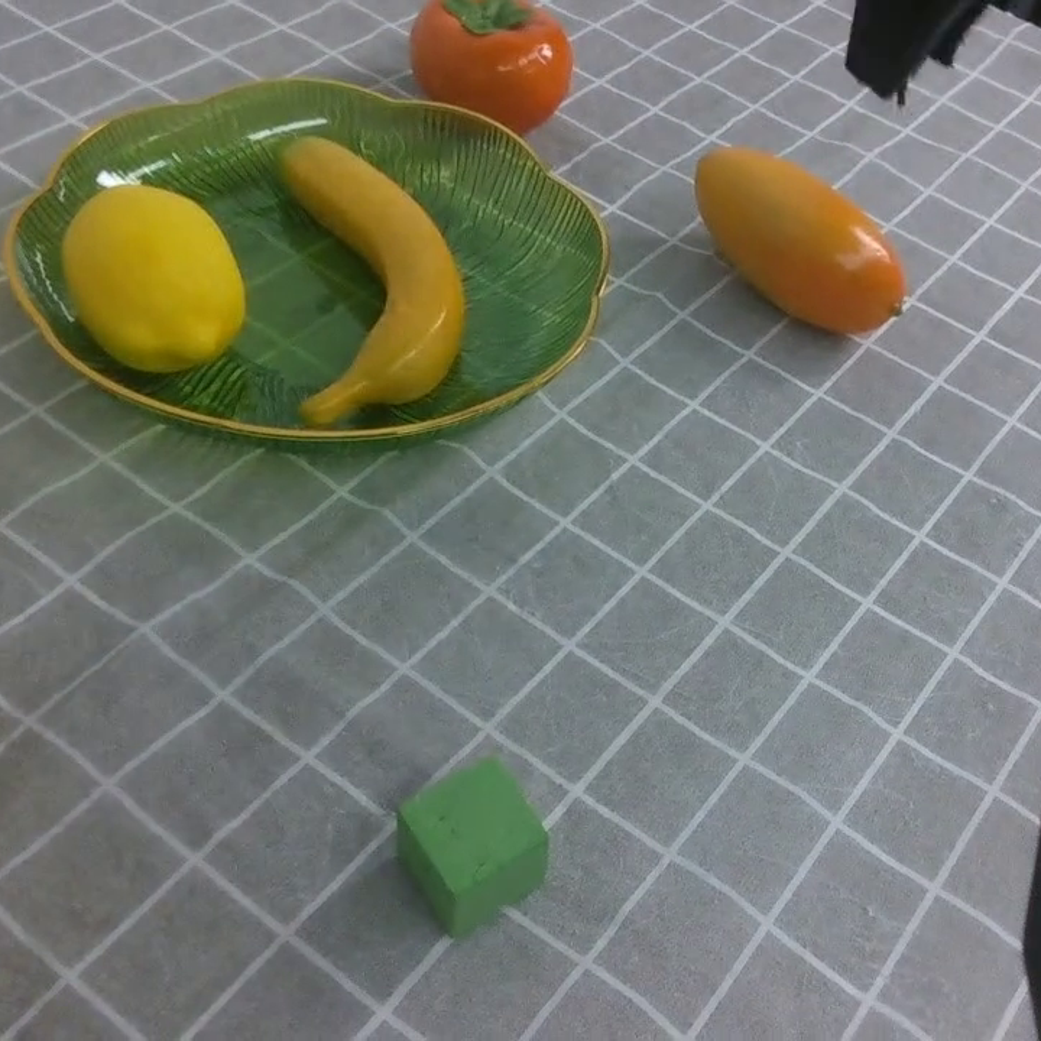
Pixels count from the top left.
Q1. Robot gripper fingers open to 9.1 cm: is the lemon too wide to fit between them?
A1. No.

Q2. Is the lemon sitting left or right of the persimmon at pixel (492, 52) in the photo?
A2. Left.

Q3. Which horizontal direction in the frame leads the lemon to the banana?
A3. Right.

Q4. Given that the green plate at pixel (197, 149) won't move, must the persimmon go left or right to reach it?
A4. Left.

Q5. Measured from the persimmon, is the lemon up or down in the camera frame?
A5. Down.

